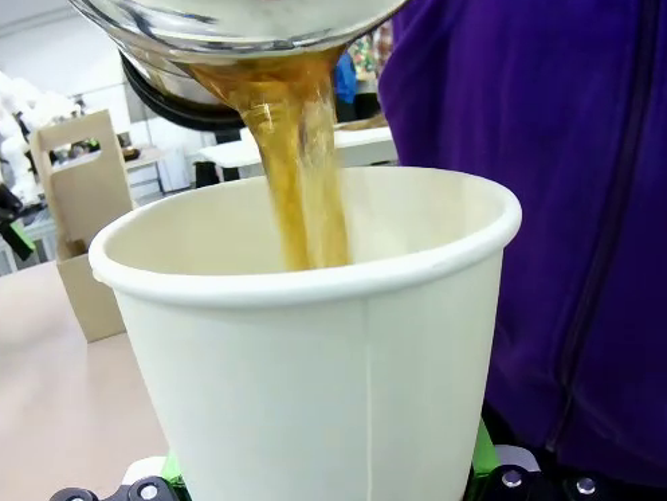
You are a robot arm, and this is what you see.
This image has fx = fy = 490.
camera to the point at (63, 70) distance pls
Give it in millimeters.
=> I'd say 5234 millimeters.
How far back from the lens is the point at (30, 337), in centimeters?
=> That's 48.0 centimeters.
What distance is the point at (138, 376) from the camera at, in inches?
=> The depth is 15.1 inches.
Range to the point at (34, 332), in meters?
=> I'd say 0.493 meters.
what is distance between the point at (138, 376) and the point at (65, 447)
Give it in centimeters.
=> Just about 9.8 centimeters.
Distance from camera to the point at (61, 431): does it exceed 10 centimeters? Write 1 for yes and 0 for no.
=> 1
